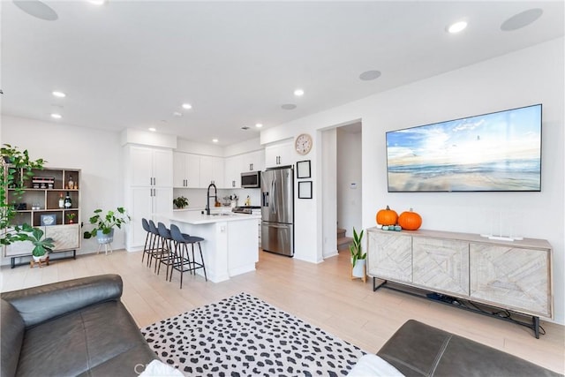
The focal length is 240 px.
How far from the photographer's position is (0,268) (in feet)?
14.7

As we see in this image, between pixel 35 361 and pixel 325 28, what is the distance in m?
3.08

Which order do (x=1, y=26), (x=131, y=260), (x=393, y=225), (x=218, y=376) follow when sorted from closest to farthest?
(x=218, y=376), (x=1, y=26), (x=393, y=225), (x=131, y=260)

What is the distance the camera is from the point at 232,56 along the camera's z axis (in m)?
2.67

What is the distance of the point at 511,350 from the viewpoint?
2078 mm

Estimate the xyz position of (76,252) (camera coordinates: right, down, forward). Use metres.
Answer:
(-4.56, 1.43, 5.39)

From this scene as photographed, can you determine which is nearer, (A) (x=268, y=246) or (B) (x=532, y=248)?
(B) (x=532, y=248)

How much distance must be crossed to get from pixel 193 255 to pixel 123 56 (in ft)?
9.80

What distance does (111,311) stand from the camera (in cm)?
181

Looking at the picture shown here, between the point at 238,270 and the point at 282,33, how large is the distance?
3386mm

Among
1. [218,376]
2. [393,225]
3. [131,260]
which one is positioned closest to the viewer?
[218,376]

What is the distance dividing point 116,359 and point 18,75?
3803mm

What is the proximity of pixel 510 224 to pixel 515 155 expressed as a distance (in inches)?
29.5

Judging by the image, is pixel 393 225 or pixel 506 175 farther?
pixel 393 225

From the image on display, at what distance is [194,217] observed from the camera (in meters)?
4.05

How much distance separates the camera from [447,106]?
10.1 feet

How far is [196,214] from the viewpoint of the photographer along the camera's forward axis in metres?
4.61

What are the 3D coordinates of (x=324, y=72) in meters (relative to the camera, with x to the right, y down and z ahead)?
(0.53, -1.47, 3.08)

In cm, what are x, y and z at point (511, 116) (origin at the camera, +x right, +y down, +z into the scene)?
(237, -75, 252)

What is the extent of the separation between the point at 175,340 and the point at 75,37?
9.83 feet

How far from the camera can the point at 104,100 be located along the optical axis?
12.8 feet

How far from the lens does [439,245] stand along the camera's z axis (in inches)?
108

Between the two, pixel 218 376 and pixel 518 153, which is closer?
pixel 218 376
